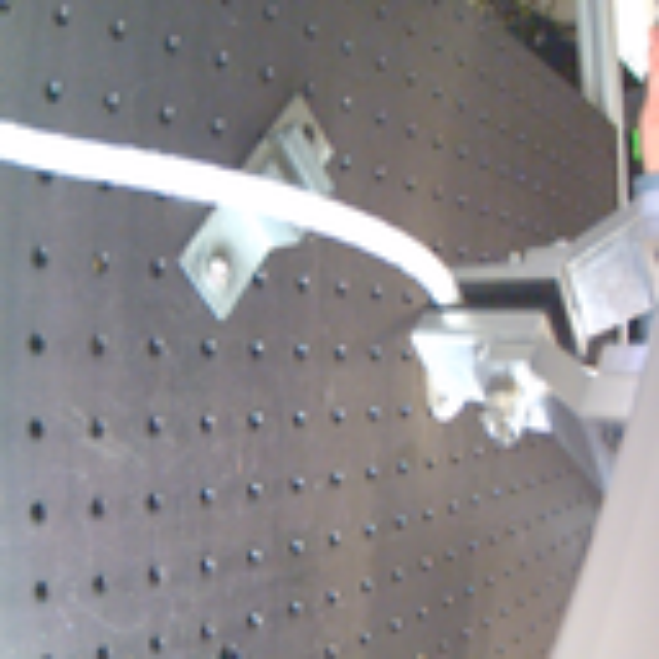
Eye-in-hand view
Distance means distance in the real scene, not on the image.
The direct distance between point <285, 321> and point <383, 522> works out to 11cm.
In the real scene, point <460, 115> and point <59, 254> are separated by 26cm, point to point.
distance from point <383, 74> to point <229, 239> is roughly 13cm
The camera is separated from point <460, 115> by 34cm.
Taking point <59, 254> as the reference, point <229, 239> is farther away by 4cm.
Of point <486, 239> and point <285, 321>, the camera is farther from point <486, 239>.
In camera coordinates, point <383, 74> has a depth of 30cm.
